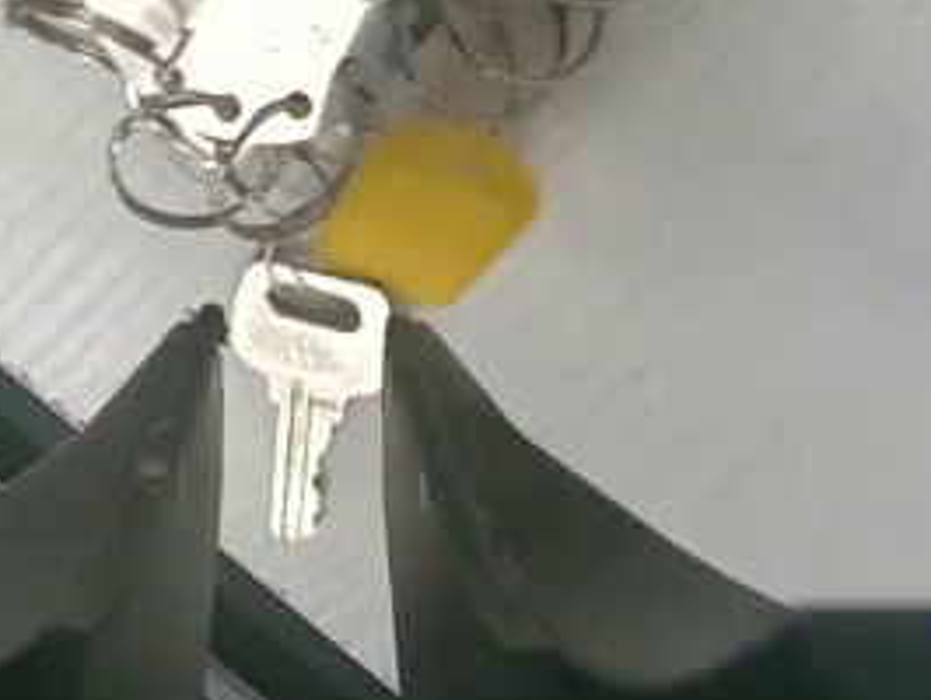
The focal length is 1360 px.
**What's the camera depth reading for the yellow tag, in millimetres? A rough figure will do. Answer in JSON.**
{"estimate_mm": 179}

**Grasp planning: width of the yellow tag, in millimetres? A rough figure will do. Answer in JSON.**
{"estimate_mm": 22}

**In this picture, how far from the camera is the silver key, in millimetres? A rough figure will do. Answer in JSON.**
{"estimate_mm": 203}

